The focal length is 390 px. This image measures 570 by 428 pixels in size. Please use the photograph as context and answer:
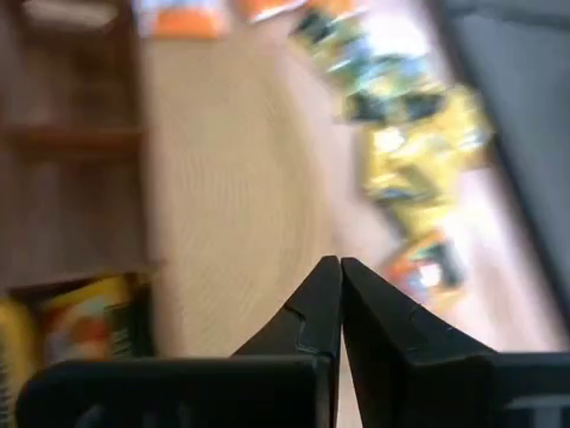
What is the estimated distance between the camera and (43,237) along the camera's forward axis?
22.9 cm

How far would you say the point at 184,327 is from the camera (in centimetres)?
24.5

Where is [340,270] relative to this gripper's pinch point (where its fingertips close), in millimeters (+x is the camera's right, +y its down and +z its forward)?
(-4, -4, -15)

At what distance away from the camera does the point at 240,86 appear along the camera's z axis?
1.036 ft

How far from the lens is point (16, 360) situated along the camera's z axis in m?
0.169

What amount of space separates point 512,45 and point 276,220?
8.285 ft

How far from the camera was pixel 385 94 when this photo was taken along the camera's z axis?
373 mm

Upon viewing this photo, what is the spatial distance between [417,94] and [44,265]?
354 mm

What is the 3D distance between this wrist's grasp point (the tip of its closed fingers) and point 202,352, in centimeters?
16.7

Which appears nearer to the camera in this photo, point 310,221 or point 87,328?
point 87,328

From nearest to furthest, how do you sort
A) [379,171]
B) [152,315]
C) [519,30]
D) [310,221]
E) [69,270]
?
1. [152,315]
2. [69,270]
3. [310,221]
4. [379,171]
5. [519,30]

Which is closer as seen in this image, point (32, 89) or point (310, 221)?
point (32, 89)

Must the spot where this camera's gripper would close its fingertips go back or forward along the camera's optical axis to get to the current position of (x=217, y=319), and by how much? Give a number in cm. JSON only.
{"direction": "forward", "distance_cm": 14.6}

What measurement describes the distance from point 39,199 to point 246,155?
0.446 ft

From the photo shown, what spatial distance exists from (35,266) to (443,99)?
38.5cm

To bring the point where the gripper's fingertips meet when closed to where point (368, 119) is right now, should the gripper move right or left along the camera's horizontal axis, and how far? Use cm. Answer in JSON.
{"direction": "right", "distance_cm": 6.1}

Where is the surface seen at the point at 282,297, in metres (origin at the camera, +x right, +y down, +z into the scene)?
(-0.002, 0.059, 0.275)

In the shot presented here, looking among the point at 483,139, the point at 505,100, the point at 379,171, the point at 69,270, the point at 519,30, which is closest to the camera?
the point at 69,270

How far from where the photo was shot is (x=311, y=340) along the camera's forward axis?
0.203ft

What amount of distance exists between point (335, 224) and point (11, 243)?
0.211 m

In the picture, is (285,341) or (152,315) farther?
(152,315)

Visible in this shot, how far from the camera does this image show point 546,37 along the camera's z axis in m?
2.370

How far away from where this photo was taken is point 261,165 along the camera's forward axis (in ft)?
0.987

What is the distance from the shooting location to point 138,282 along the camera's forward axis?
7.13 inches

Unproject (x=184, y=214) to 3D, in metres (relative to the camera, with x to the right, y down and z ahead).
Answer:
(-0.068, 0.000, 0.267)

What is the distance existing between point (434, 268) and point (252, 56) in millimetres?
243

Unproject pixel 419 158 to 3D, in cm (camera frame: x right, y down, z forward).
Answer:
(12.8, -5.2, 35.8)
